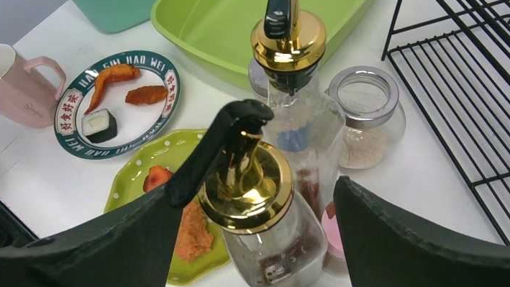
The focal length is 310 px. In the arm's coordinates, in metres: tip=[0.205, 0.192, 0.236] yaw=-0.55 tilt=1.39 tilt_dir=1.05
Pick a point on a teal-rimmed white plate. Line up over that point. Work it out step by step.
Teal-rimmed white plate: pixel (141, 119)
Spot straight below the gripper: (294, 261)
Gap right in the image ≈ -0.216 m
Gap up in the image ≈ 0.202 m
Image right, in the arm's axes = (cos(yaw), sin(yaw)) = (cos(-0.55), sin(-0.55)) = (0.853, -0.523)
Image up, in the arm's axes = (-sin(yaw), cos(yaw)) = (0.523, 0.853)
Move = gap right × image right + gap up × image up = -0.216 × (0.853, -0.523) + 0.202 × (0.523, 0.853) = (-0.079, 0.285) m
New position = tip + move = (0.205, 0.192) + (-0.079, 0.285) = (0.126, 0.477) m
Distance to move = √((-0.079)² + 0.285²) = 0.296 m
Lined up to begin with (within 0.02 m)? 0.296 ≥ 0.02, so no
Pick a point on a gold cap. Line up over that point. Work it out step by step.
Gold cap: pixel (244, 195)
Spot straight below the gripper: (294, 261)
Gap right in the image ≈ 0.003 m
Gap up in the image ≈ -0.022 m (as if seen from straight overhead; perspective puts the point's pixel above the landing spot)
Image right, in the arm's axes = (cos(yaw), sin(yaw)) = (cos(-0.55), sin(-0.55)) = (0.853, -0.523)
Image up, in the arm's axes = (-sin(yaw), cos(yaw)) = (0.523, 0.853)
Move = gap right × image right + gap up × image up = 0.003 × (0.853, -0.523) + (-0.022) × (0.523, 0.853) = (-0.009, -0.020) m
New position = tip + move = (0.205, 0.192) + (-0.009, -0.020) = (0.196, 0.172) m
Distance to move = √((-0.009)² + (-0.020)²) = 0.022 m
Lined up to begin with (within 0.02 m)? 0.022 ≥ 0.02, so no
